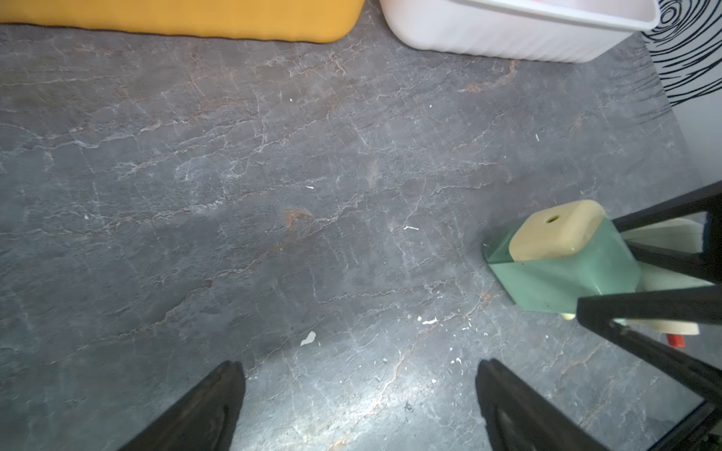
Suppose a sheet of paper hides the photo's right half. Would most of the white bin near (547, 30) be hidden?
yes
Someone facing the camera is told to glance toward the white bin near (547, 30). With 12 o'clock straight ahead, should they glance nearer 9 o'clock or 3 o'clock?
9 o'clock
